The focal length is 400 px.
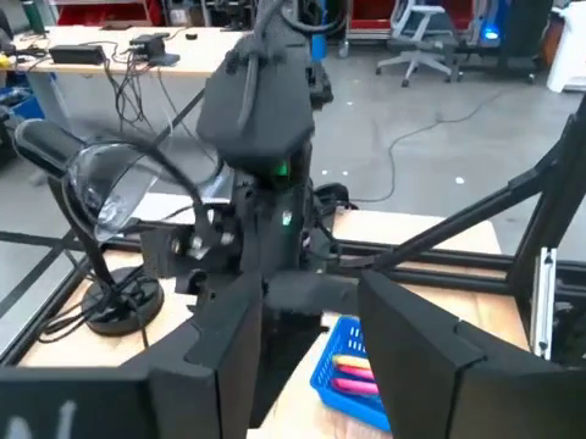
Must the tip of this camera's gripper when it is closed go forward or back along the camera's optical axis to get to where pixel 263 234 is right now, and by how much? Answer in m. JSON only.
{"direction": "forward", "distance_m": 0.128}

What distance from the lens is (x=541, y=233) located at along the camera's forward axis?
55.7 cm

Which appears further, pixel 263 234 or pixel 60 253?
pixel 60 253

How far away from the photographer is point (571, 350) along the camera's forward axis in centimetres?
66.5

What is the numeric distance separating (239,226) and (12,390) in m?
0.211

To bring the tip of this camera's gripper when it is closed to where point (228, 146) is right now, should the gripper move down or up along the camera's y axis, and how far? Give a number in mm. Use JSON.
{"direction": "up", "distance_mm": 58}

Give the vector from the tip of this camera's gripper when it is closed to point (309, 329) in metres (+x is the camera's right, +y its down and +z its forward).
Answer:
(0.005, 0.051, 0.145)

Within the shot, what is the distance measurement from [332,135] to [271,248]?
275.1 cm

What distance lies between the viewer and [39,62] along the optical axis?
1.931 meters

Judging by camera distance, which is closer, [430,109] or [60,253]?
[60,253]

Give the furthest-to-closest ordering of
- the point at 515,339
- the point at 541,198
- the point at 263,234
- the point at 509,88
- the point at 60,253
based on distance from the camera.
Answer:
the point at 509,88
the point at 60,253
the point at 515,339
the point at 541,198
the point at 263,234

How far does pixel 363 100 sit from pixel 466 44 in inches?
49.38

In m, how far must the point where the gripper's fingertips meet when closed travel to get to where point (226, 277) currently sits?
0.142

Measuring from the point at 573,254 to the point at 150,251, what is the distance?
86.54 inches

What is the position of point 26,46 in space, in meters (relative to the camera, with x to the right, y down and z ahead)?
(-1.424, -0.921, 2.035)

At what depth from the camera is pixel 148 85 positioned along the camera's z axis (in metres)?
3.267

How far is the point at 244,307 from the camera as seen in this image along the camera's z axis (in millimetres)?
80

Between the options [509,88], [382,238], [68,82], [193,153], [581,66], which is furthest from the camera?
[68,82]

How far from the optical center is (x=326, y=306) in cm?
20.6

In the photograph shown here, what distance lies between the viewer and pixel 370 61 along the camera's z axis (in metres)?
4.104

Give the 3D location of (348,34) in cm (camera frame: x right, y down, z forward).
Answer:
(57.9, -194.8, 419.1)

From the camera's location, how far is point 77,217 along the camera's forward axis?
44.9 centimetres

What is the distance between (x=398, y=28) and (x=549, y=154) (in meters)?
3.453

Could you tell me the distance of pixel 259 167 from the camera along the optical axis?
8.64 inches

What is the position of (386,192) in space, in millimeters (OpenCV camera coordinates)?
(542, -160, 2339)

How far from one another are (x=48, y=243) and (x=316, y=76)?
224.1cm
